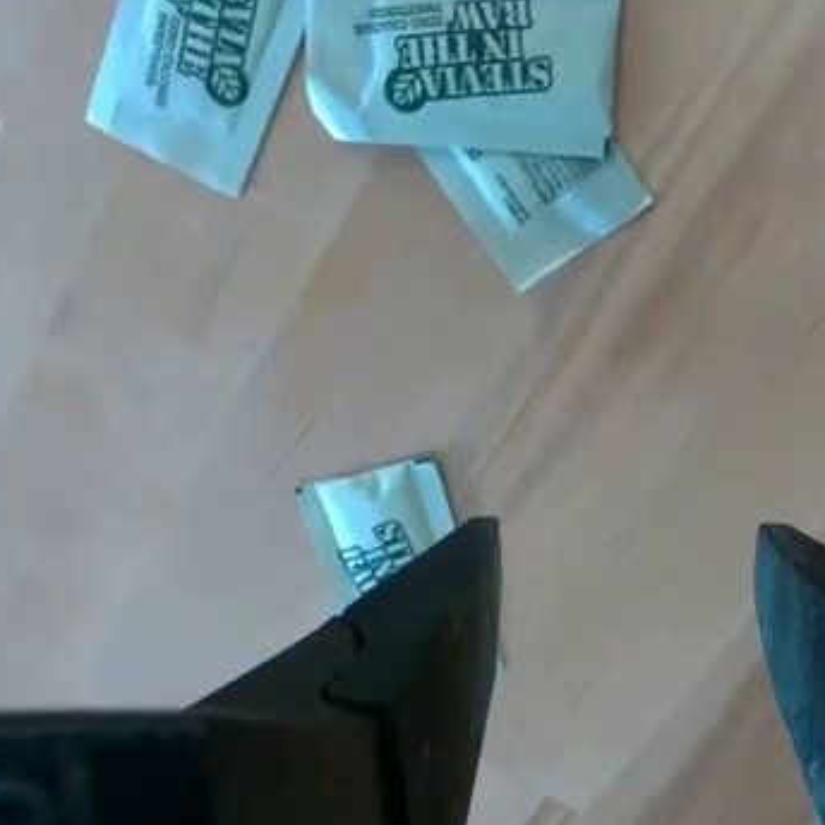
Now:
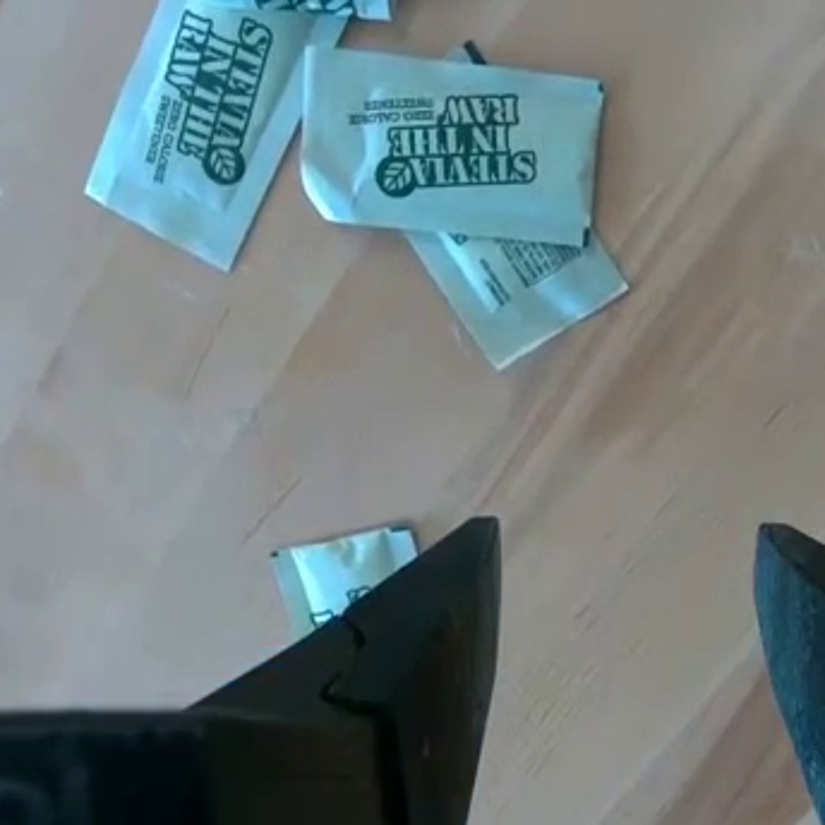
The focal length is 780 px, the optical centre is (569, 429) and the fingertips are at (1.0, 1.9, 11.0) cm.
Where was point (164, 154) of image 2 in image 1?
[164, 76]
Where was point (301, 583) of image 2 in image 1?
[327, 519]
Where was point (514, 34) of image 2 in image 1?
out of view
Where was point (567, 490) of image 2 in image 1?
[593, 416]
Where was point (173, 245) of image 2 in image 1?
[180, 173]
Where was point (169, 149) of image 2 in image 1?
[169, 70]
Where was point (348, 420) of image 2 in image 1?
[367, 350]
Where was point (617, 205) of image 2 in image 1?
[639, 112]
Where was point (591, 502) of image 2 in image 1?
[618, 428]
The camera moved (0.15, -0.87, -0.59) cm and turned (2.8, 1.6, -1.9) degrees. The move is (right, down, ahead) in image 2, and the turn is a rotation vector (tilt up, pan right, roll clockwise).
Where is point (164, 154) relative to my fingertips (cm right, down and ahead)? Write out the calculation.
Match in image 1: (164, 76)
Lens distortion: small
With the camera's turn undone = (164, 76) rotated by (-2.8, -1.6, 1.9) degrees = (156, 103)
Disparity in y = 103 - 154 = -51 px
Pixels from centre = 103 - 429 = -326 px
Depth = (focal length · move down - pixels from centre · move ahead) / disparity = (780 · (-0.87) - (-326) · (-0.59)) / (-51) = (-678.6 - 192.34) / (-51) = -870.94 / (-51) = 17.1 cm
Right of the camera = (x - centre x) · depth / focal length = (164 - 569) · 17.1 / 780 = -8.9 cm
Down from the camera = (y - centre y) · depth / focal length = (154 - 429) · 17.1 / 780 = -6.0 cm
Offset = (right, down, depth) - fingertips = (-8.9, -6.0, 17.1) - (1.0, 1.9, 11.0) = (-9.9, -7.9, 6.1) cm
Is that point where the fingertips would close? no
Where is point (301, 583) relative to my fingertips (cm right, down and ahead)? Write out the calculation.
Match in image 1: (327, 519)
Lens distortion: small
With the camera's turn undone = (327, 519) rotated by (-2.8, -1.6, 1.9) degrees = (298, 550)
Disparity in y = 550 - 583 = -33 px
Pixels from centre = 550 - 429 = 121 px
Depth = (focal length · move down - pixels from centre · move ahead) / disparity = (780 · (-0.87) - 121 · (-0.59)) / (-33) = (-678.6 - (-71.39)) / (-33) = -607.21 / (-33) = 18.4 cm
Right of the camera = (x - centre x) · depth / focal length = (301 - 569) · 18.4 / 780 = -6.3 cm
Down from the camera = (y - centre y) · depth / focal length = (583 - 429) · 18.4 / 780 = 3.6 cm
Offset = (right, down, depth) - fingertips = (-6.3, 3.6, 18.4) - (1.0, 1.9, 11.0) = (-7.3, 1.7, 7.4) cm
Is that point where the fingertips would close? no
